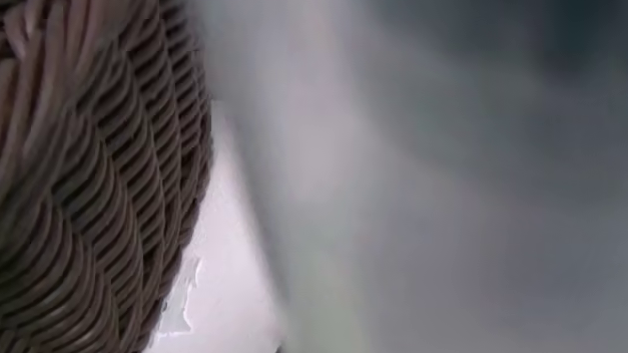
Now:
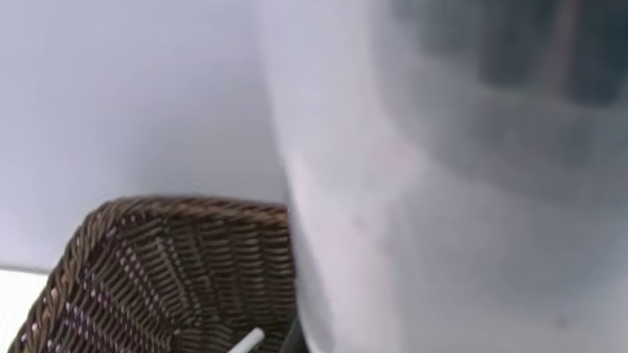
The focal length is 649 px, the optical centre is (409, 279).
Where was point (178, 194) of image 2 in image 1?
out of view
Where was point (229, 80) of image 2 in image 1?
out of view
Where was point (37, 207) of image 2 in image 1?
out of view
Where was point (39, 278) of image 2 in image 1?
out of view
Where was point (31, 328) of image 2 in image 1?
out of view
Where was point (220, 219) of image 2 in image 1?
out of view
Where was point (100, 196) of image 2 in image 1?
out of view
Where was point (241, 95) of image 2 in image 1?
out of view
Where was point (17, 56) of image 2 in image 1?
out of view
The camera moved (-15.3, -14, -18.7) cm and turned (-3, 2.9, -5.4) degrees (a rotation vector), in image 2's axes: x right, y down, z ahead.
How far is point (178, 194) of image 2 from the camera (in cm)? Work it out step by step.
In image 1: out of view, so can't triangulate
Depth ≈ 39.9 cm
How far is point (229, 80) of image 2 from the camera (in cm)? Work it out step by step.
In image 1: out of view, so can't triangulate
Depth ≈ 32.6 cm
